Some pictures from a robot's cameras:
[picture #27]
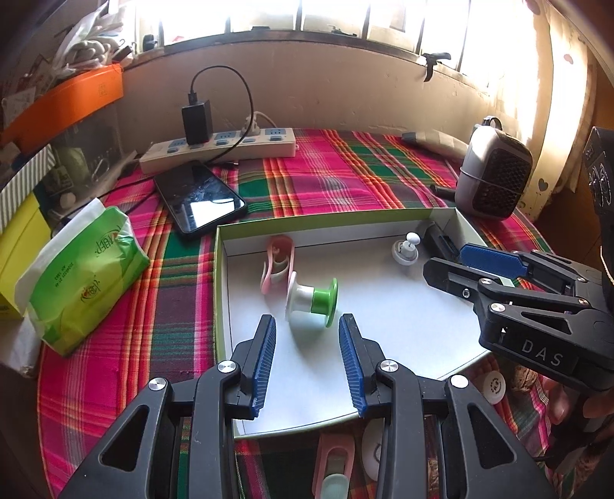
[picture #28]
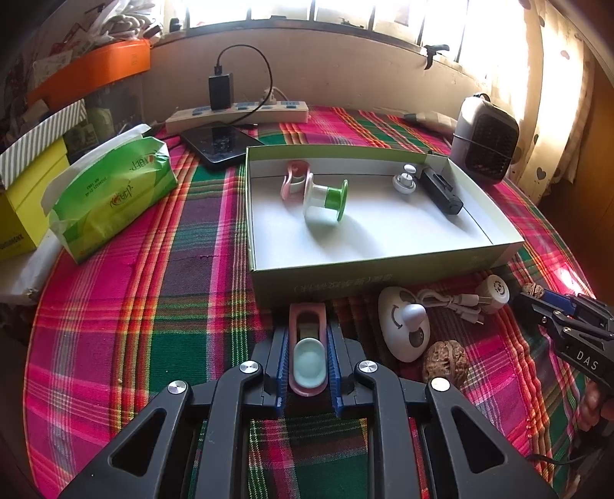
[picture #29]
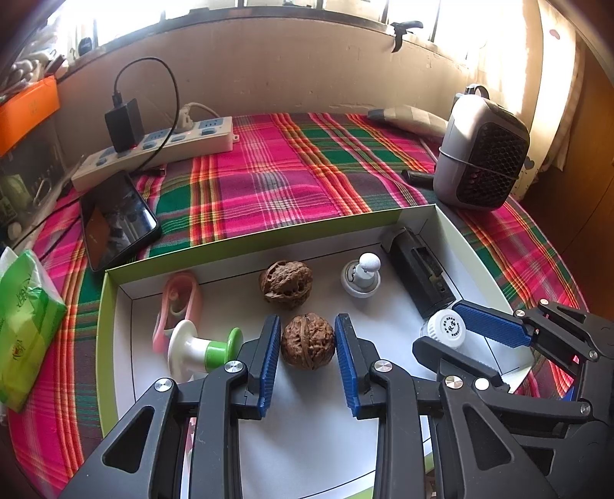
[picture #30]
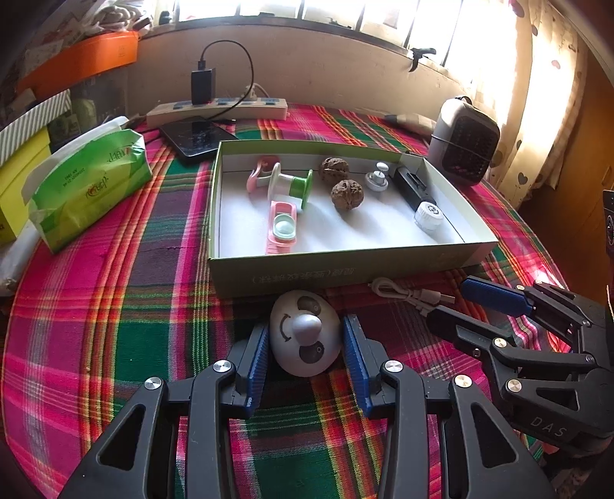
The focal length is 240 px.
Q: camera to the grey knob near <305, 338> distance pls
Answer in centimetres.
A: 10.4
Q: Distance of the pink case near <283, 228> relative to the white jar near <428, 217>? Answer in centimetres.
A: 14.2
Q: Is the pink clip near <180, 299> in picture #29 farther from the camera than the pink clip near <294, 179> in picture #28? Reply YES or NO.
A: NO
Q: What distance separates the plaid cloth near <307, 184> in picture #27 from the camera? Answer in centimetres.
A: 27.8
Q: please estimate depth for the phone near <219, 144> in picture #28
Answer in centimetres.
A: 25.9
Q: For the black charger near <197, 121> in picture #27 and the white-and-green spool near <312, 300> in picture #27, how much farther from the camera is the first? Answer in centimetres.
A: 13.2
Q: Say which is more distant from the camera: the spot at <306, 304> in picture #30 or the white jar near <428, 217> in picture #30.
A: white jar near <428, 217> in picture #30
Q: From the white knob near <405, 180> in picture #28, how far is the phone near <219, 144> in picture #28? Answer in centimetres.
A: 22.5
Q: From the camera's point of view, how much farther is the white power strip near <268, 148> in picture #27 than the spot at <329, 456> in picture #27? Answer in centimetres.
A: 22.5
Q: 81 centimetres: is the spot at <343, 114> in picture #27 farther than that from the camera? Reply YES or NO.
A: NO
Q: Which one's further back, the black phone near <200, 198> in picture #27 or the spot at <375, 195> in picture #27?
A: spot at <375, 195> in picture #27
